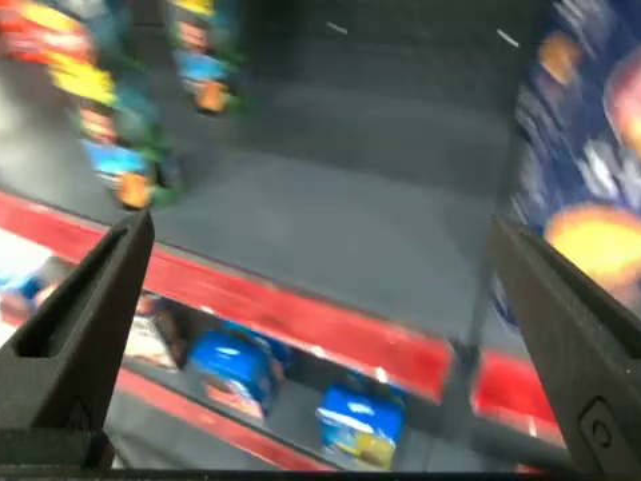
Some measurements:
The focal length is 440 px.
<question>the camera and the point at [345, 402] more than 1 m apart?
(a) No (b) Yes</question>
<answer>a</answer>
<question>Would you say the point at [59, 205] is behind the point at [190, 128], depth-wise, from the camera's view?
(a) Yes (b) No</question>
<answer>b</answer>
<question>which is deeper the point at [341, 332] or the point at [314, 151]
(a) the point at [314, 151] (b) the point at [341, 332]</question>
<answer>a</answer>
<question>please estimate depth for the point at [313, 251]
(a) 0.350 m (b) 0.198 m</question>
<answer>a</answer>
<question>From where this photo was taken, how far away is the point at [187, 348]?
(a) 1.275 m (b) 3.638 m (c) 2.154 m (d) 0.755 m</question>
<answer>d</answer>
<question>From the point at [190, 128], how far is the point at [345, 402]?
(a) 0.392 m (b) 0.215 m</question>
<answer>a</answer>
